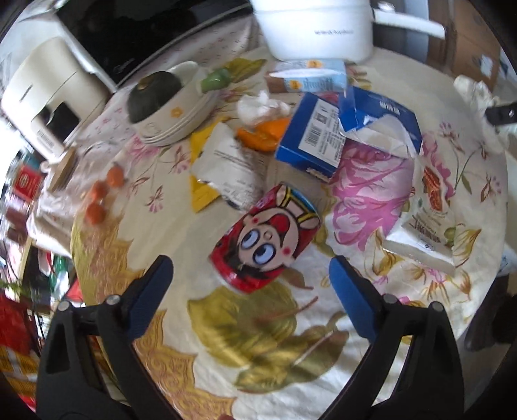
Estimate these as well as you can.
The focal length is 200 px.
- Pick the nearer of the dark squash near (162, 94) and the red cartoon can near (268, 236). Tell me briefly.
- Looks like the red cartoon can.
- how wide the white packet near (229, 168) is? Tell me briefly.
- 5.2 cm, roughly.
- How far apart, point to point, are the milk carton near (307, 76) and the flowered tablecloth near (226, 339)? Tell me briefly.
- Just about 32.2 cm.
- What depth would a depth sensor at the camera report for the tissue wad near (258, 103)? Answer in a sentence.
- It's about 22.0 cm away.
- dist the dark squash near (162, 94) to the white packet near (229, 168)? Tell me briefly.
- ~16.9 cm
